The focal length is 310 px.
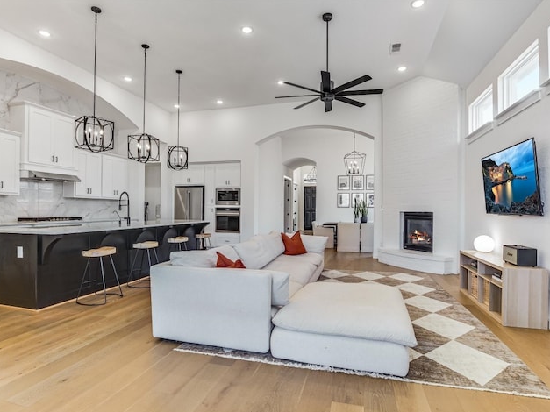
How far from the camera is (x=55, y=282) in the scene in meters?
3.75

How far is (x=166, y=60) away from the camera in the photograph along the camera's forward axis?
5.41 metres

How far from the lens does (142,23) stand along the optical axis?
169 inches

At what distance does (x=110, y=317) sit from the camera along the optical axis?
333cm

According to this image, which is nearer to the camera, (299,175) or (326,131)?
(326,131)

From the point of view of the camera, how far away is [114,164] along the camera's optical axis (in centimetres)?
709

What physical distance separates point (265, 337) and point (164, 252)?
12.6 ft

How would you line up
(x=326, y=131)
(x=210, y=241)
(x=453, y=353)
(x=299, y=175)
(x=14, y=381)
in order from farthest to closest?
(x=299, y=175), (x=326, y=131), (x=210, y=241), (x=453, y=353), (x=14, y=381)

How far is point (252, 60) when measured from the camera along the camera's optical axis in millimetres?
5381

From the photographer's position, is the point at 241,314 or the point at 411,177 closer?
the point at 241,314

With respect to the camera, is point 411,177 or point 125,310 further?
point 411,177

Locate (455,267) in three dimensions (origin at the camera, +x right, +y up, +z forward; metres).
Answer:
(3.20, -1.09, 5.57)

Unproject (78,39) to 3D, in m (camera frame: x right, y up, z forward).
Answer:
(-2.95, 2.51, 4.73)

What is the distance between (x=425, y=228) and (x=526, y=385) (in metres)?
4.26

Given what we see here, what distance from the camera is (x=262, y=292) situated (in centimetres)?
238

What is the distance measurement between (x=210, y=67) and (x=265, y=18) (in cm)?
179

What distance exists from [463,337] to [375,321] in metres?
1.24

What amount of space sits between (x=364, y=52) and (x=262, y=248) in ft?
11.8

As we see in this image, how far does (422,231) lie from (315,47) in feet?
12.8

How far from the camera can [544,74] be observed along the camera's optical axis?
3.13 metres

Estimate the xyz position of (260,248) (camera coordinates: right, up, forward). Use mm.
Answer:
(-181, -549, 4055)

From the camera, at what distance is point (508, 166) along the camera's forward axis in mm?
3647

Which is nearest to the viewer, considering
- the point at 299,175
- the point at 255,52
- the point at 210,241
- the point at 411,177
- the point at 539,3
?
the point at 539,3
